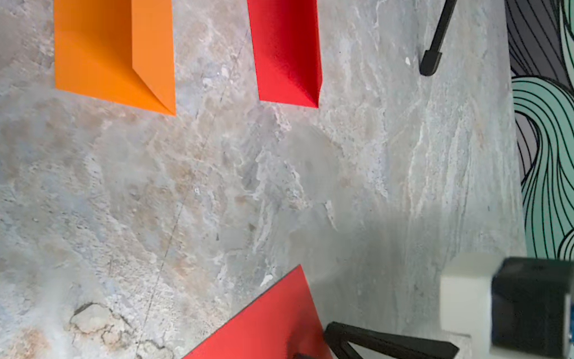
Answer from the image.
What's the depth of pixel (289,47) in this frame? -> 290 mm from the camera.
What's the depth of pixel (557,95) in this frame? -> 667 mm from the camera.
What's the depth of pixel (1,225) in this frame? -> 142 mm from the camera.
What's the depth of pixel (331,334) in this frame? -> 266 mm from the camera.
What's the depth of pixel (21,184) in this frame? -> 151 mm from the camera.
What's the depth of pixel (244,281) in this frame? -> 224 mm from the camera.
